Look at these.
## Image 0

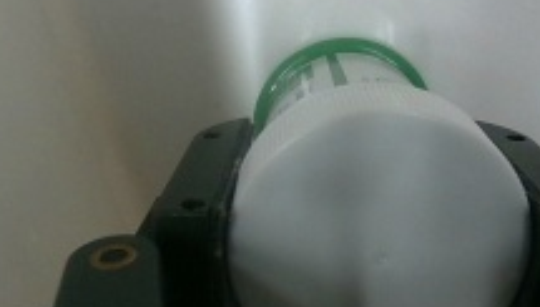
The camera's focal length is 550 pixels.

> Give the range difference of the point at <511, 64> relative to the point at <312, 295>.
How much farther the point at <511, 64> is than the point at <312, 295> from the camera: 0.038 m.
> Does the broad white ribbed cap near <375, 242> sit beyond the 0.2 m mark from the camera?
No.
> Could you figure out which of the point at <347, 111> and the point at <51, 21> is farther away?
Of the point at <347, 111> and the point at <51, 21>, the one with the larger depth is the point at <51, 21>.
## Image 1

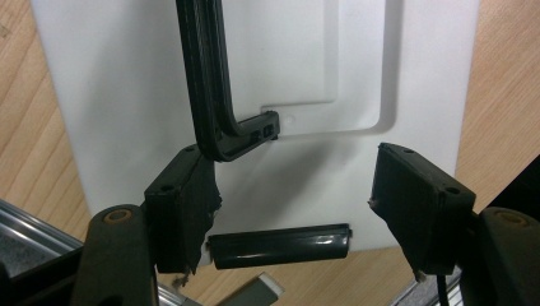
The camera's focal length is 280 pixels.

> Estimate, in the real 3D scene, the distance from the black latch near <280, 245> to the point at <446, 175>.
The segment joining the black latch near <280, 245> and the point at <446, 175> has a length of 0.084 m.
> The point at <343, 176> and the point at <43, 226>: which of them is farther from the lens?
Checking the point at <343, 176> against the point at <43, 226>, the farther from the camera turns out to be the point at <43, 226>.
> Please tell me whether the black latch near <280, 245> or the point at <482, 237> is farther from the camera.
Of the pair the black latch near <280, 245> and the point at <482, 237>, the one farther out is the black latch near <280, 245>.
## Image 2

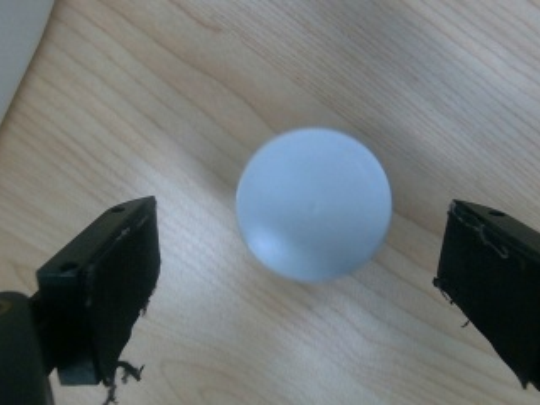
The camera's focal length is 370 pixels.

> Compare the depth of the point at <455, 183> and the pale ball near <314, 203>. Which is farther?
Looking at the point at <455, 183> and the pale ball near <314, 203>, the one further back is the point at <455, 183>.
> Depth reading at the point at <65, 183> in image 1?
Relative to the camera, the point at <65, 183> in image 1 sits at a depth of 0.152 m.
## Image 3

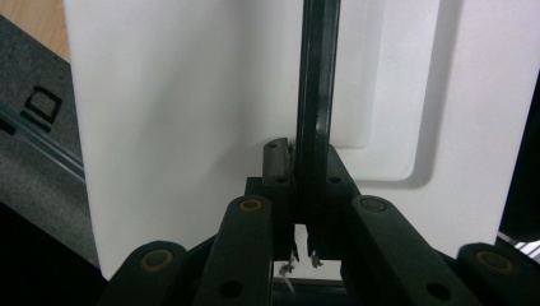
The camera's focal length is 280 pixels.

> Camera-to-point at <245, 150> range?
The point at <245, 150> sits 0.172 m from the camera.
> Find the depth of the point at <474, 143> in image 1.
In camera coordinates, the point at <474, 143> in image 1 has a depth of 0.157 m.
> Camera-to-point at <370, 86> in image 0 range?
Along the camera's viewing axis, the point at <370, 86> in image 0 is 0.079 m out.
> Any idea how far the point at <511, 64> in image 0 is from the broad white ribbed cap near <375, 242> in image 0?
The broad white ribbed cap near <375, 242> in image 0 lies at a distance from the point at <511, 64> in image 0 of about 0.064 m.
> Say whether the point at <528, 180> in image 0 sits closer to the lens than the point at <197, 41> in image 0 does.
Yes.
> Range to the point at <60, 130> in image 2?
The distance from the camera to the point at <60, 130> in image 2 is 0.144 m.
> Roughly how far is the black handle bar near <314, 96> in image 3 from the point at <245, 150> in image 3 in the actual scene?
The estimated distance from the point at <245, 150> in image 3 to the black handle bar near <314, 96> in image 3 is 0.100 m.
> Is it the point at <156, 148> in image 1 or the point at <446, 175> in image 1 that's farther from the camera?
Of the two, the point at <156, 148> in image 1 and the point at <446, 175> in image 1, the farther is the point at <156, 148> in image 1.
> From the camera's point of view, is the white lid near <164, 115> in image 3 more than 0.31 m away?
No.
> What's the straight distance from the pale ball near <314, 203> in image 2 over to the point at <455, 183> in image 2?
The Euclidean distance from the pale ball near <314, 203> in image 2 to the point at <455, 183> in image 2 measures 0.084 m.
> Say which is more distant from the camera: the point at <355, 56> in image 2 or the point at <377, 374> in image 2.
Of the point at <355, 56> in image 2 and the point at <377, 374> in image 2, the camera is farther from the point at <377, 374> in image 2.
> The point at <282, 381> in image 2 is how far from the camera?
Seen from the camera, the point at <282, 381> in image 2 lies at a depth of 0.163 m.
